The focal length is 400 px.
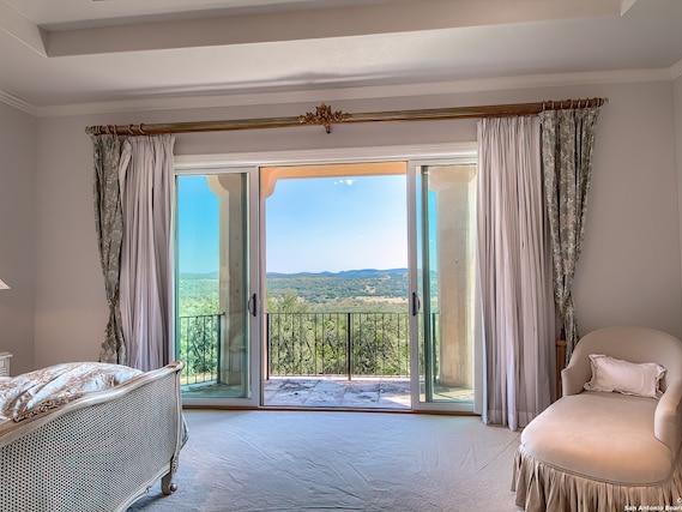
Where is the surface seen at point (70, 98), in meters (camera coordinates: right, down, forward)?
(-2.51, -1.46, 3.70)

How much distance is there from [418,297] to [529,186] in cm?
131

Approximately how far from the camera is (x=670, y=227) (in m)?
3.16

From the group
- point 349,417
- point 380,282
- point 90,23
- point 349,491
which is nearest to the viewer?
point 349,491

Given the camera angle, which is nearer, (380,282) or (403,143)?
(403,143)

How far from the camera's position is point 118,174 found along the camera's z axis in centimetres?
364

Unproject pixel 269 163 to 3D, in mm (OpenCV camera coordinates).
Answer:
(-676, -868, 3740)

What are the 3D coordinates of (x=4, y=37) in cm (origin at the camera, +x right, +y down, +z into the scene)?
(-228, -148, 271)

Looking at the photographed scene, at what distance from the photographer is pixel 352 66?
123 inches

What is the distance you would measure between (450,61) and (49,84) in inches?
131

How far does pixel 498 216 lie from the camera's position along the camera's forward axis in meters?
3.27

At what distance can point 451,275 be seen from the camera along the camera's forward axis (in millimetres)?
3588

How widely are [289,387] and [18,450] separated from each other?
3.52m

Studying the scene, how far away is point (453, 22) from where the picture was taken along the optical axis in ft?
8.52

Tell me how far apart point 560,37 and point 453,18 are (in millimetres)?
789

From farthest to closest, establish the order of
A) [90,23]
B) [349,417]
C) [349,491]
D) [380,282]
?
[380,282]
[349,417]
[90,23]
[349,491]

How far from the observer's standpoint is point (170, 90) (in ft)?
11.7

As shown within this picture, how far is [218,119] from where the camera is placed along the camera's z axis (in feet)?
12.1

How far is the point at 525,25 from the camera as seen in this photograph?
2579 millimetres

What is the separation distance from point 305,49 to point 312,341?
3975mm

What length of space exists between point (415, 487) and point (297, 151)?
9.08 feet

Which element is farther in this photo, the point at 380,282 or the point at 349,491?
the point at 380,282
